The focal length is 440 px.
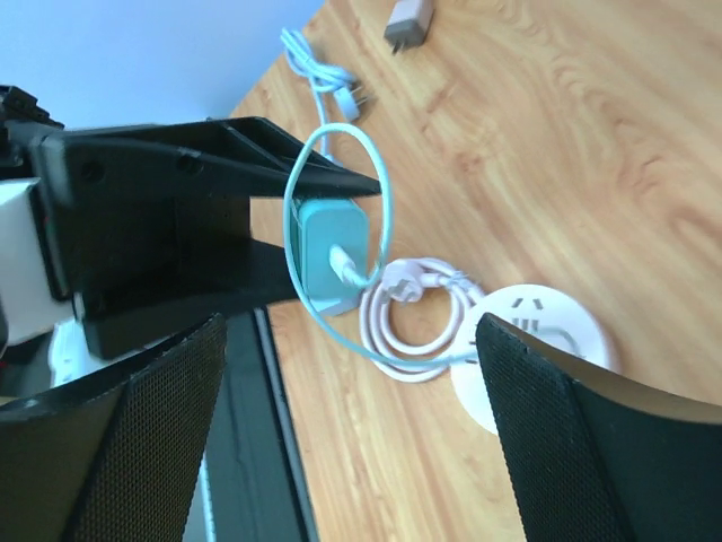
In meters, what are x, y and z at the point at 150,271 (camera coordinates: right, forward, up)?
(-0.091, 0.193, -0.001)

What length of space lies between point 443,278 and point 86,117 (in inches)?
26.48

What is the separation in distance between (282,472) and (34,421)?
394 millimetres

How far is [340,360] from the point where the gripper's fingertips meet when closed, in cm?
27.1

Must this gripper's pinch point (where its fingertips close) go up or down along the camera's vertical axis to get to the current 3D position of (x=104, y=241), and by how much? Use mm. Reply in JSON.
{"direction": "up", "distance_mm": 31}

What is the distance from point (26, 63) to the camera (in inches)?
24.45

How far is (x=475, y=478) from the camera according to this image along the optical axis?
0.301 metres

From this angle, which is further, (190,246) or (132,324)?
(190,246)

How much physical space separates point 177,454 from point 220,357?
0.123ft

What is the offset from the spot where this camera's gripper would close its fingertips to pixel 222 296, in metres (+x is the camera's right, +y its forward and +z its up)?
(-0.057, 0.043, 0.008)

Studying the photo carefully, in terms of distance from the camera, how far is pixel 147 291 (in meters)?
0.188

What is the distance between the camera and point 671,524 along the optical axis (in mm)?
63

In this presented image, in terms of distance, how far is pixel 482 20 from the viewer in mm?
421

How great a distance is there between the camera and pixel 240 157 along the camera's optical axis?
199 mm

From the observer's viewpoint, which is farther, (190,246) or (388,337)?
(388,337)

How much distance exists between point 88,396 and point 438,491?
29.4cm

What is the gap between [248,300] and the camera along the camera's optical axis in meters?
0.197

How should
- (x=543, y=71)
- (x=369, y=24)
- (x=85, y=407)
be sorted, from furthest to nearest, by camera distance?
(x=369, y=24) > (x=543, y=71) > (x=85, y=407)

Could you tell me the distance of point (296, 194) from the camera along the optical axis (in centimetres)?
18.1

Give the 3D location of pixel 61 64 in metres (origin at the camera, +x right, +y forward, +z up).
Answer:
(-0.433, 0.635, 0.300)

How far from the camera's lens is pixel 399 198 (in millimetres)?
423

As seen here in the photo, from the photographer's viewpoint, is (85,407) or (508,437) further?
(508,437)

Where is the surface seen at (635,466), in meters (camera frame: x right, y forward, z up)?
(0.043, 0.066, -0.030)

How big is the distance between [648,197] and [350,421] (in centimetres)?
28.6

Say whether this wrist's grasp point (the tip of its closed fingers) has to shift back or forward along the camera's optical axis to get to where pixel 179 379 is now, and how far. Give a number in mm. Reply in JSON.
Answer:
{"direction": "back", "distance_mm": 40}

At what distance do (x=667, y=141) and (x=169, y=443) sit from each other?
1.090ft

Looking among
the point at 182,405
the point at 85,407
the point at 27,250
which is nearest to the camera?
the point at 85,407
